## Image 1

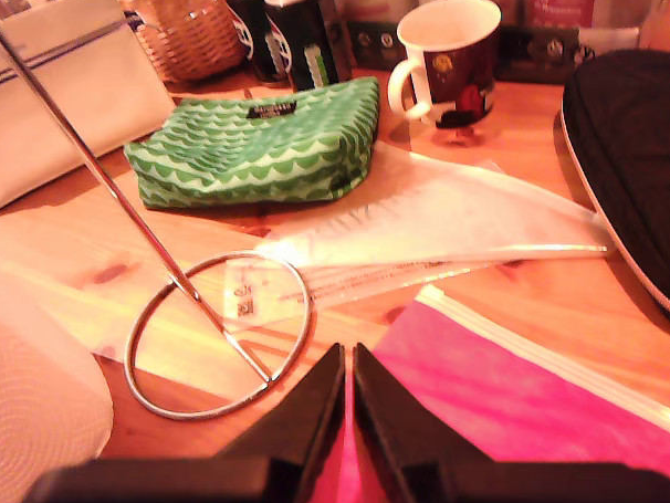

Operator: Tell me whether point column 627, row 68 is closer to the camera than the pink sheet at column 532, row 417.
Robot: no
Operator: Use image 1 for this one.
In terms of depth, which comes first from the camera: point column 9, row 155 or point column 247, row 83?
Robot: point column 9, row 155
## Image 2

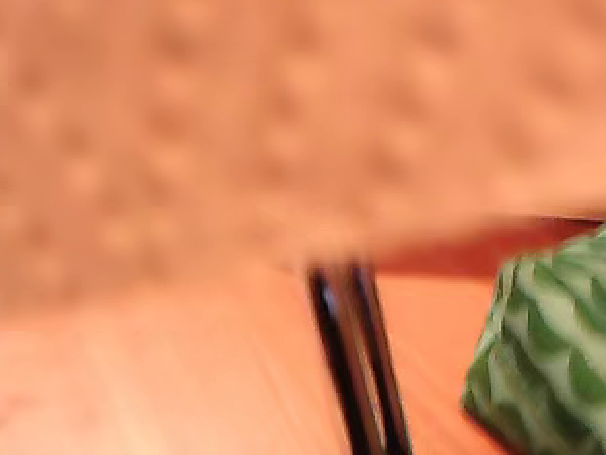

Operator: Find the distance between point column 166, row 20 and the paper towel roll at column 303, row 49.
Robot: approx. 9 mm
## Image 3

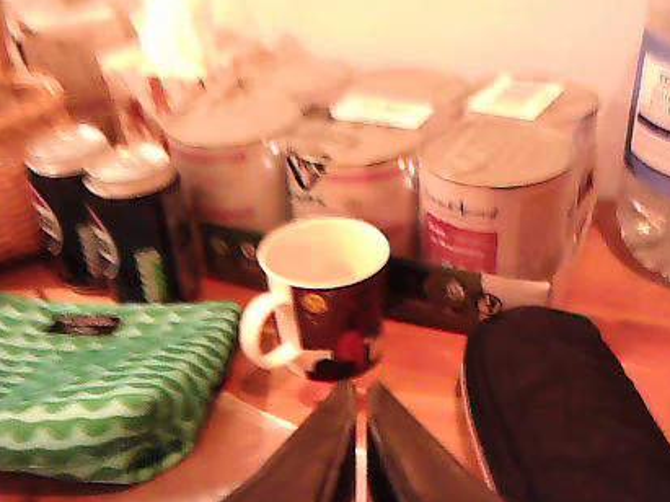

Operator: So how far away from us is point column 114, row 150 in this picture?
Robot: approx. 534 mm
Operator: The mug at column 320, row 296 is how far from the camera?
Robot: approx. 436 mm
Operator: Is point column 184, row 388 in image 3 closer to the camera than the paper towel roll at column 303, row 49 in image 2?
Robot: no
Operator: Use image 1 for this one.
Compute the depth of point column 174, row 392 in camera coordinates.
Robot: approx. 329 mm
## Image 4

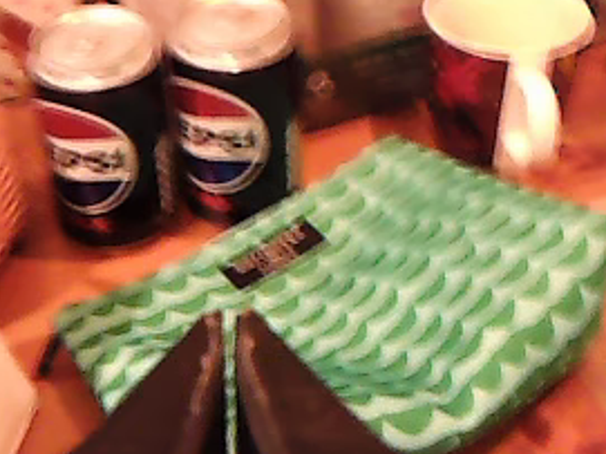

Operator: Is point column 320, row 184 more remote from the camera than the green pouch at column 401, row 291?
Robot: yes
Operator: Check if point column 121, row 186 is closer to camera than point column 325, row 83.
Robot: yes
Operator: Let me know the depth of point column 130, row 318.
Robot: approx. 437 mm
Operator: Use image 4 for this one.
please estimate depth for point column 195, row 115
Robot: approx. 480 mm
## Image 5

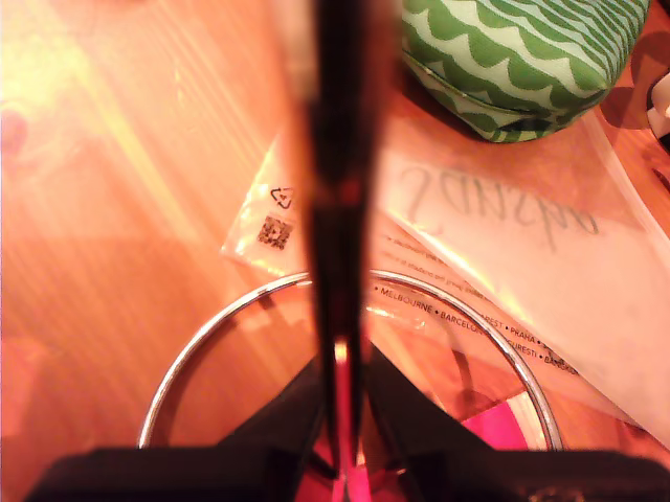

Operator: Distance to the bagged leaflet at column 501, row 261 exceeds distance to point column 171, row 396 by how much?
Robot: approx. 53 mm
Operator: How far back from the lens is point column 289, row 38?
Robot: approx. 222 mm
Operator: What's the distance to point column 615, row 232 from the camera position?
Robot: approx. 245 mm
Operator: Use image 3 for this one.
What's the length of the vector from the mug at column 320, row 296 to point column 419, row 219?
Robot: approx. 107 mm
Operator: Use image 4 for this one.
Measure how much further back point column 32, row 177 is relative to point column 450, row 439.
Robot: approx. 178 mm
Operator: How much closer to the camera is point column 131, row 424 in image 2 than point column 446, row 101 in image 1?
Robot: 114 mm
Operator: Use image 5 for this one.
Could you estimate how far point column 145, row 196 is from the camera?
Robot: approx. 185 mm
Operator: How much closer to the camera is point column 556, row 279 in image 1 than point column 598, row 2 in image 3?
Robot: 260 mm
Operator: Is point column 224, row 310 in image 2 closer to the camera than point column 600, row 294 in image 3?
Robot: yes
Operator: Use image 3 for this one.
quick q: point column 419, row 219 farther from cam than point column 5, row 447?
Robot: yes
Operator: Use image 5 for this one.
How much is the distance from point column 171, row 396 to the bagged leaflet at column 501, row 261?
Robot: approx. 152 mm
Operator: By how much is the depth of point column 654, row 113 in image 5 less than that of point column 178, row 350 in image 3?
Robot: 177 mm
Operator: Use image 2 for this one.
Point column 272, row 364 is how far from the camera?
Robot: approx. 327 mm
